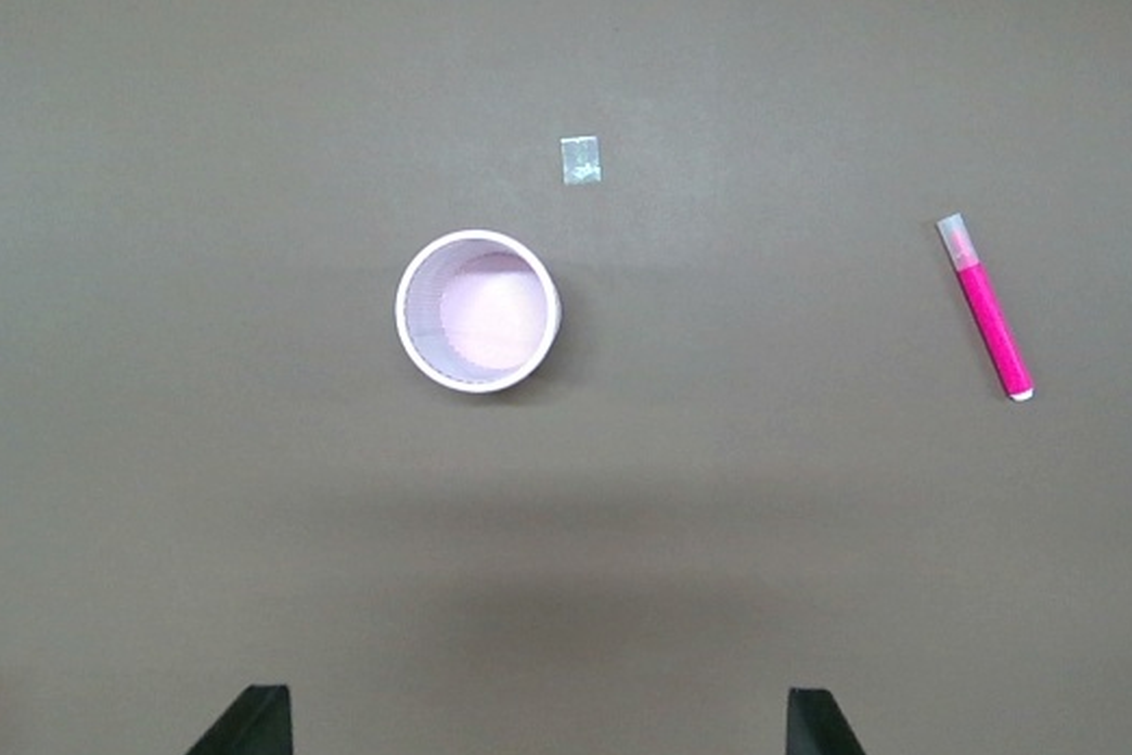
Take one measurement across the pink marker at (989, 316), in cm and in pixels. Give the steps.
Real span ≈ 13.1 cm
Edge pixels: (948, 217), (1024, 399)
Span in the image = √((1024 − 948)² + (399 − 217)²) = 197 px
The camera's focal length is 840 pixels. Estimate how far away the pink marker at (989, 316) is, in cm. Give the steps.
Distance from the camera = focal length × real span / span in the image = 840 × 13.1 / 197 = 55.9 cm
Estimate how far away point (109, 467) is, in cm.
58.5
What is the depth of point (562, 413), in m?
0.571
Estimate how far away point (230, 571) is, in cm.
59.2
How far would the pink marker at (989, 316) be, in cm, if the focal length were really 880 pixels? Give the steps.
Distance from the camera = focal length × real span / span in the image = 880 × 13.1 / 197 = 58.5 cm
